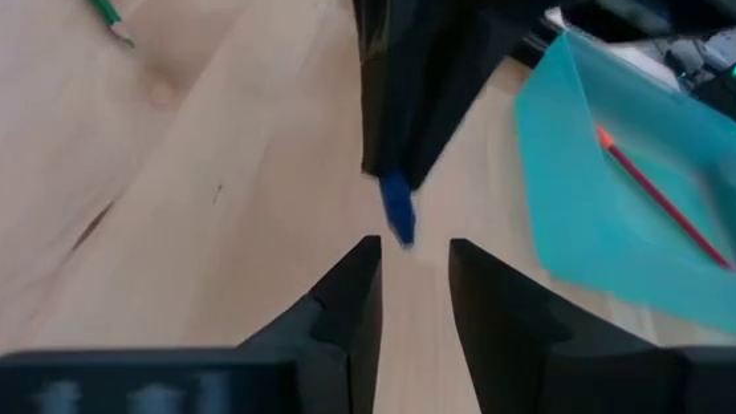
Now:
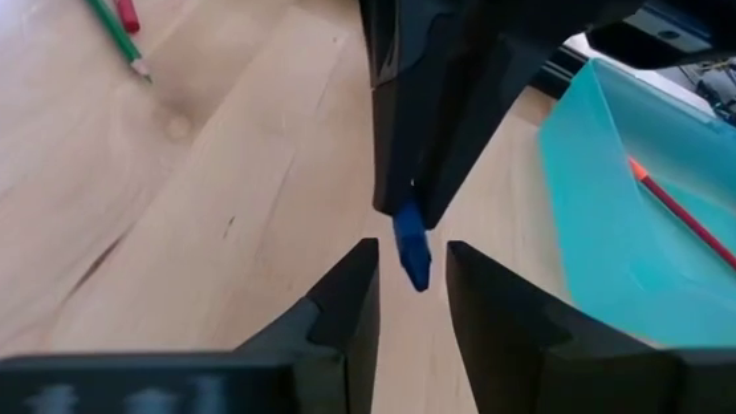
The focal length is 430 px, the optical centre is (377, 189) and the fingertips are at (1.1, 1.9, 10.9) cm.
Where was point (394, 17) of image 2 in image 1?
out of view
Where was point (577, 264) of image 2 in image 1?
[544, 223]
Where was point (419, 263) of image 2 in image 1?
[404, 223]
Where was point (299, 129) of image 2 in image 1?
[281, 95]
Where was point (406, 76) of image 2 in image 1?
[394, 51]
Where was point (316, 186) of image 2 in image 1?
[300, 153]
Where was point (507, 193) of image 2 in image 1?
[482, 158]
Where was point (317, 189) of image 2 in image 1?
[301, 155]
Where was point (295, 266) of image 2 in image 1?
[282, 231]
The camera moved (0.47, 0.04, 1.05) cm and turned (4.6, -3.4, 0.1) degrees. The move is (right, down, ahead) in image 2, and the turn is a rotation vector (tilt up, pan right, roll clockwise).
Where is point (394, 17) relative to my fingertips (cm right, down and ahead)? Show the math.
Match in image 1: out of view, so can't triangulate
Depth by eye ≈ 11.0 cm
Right of the camera = (x - centre x) · depth / focal length = (394 - 377) · 11.0 / 430 = 0.4 cm
Down from the camera = (y - centre y) · depth / focal length = (17 - 189) · 11.0 / 430 = -4.4 cm
Offset = (right, down, depth) - fingertips = (0.4, -4.4, 11.0) - (1.1, 1.9, 10.9) = (-0.7, -6.3, 0.1) cm
Between the fingers? no
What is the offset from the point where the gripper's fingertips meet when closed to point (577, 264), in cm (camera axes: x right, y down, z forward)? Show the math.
Match in image 1: (544, 223)
Lens distortion: small
With the camera's turn undone = (544, 223) rotated by (-4.6, 3.4, -0.1) degrees = (576, 259)
Shift in y = 259 - 264 = -5 px, too small to triangulate
Depth by eye ≈ 25.8 cm
Right of the camera = (x - centre x) · depth / focal length = (577 - 377) · 25.8 / 430 = 12.0 cm
Down from the camera = (y - centre y) · depth / focal length = (264 - 189) · 25.8 / 430 = 4.5 cm
Offset = (right, down, depth) - fingertips = (12.0, 4.5, 25.8) - (1.1, 1.9, 10.9) = (10.9, 2.6, 14.9) cm
Between the fingers? no
